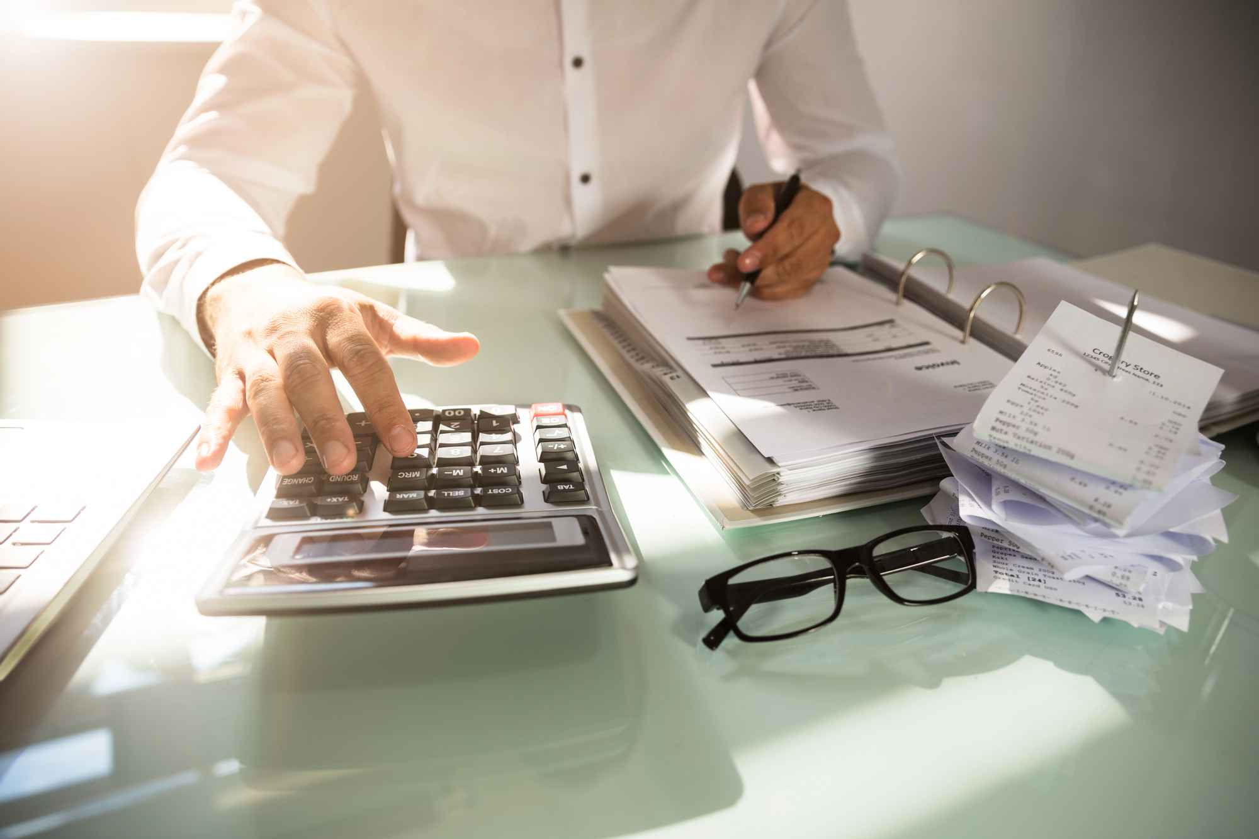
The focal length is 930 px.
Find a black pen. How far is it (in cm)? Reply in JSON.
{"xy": [778, 214], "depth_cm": 66.1}
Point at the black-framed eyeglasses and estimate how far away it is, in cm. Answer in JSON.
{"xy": [826, 576], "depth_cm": 37.8}
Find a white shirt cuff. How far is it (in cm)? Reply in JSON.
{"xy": [221, 266], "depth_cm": 53.2}
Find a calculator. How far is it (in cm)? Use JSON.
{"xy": [430, 519], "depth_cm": 37.1}
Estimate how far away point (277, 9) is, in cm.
67.4
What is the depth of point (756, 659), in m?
0.350
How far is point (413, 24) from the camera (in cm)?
72.9
